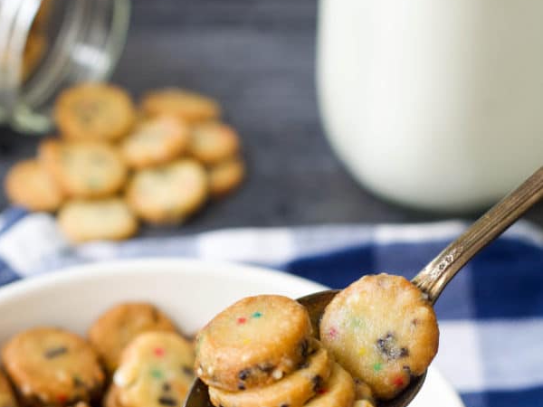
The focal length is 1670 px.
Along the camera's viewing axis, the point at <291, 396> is 36.0 cm out.
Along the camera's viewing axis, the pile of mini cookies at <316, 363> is 36.4 cm out.
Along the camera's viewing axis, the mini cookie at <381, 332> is 37.5 cm out.
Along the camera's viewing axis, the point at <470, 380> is 49.7 cm out.
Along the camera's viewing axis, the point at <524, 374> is 49.8 cm out.
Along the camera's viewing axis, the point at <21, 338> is 44.9 cm out.
